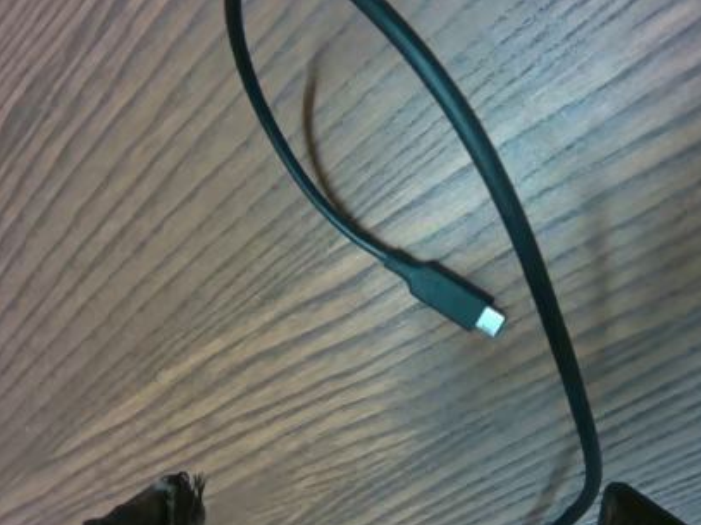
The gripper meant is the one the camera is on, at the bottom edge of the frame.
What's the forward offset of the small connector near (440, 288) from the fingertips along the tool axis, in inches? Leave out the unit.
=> 3.5
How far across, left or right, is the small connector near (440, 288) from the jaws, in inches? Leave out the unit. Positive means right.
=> 0.4
